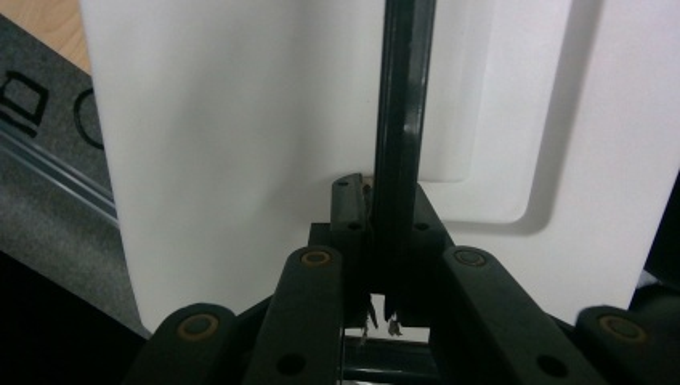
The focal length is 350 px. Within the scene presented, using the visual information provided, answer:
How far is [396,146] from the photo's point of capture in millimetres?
71

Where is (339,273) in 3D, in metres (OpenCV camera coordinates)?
(0.000, 0.016, 0.069)

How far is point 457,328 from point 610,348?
0.02 metres

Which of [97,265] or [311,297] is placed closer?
[311,297]

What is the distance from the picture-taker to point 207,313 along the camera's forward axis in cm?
6.2

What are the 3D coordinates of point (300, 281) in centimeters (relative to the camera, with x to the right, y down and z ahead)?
(-0.8, 1.7, 6.8)

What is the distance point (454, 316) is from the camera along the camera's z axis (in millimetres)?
67

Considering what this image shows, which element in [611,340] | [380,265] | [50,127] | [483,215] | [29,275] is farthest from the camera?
[29,275]

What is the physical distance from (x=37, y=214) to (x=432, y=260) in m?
1.27

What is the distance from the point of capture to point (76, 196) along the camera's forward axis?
96.6 centimetres

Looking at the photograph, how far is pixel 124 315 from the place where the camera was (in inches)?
43.26

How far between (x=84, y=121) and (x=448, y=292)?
43.14 inches

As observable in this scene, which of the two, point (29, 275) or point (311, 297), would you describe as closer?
point (311, 297)

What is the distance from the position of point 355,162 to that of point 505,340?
0.375 feet

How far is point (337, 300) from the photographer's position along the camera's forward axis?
2.44 inches

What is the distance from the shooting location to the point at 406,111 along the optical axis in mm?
69

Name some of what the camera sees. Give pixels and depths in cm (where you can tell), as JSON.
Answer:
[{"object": "handle bar", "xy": [406, 121], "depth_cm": 7.0}, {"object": "lid", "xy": [223, 161]}]

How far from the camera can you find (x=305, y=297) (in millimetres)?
63
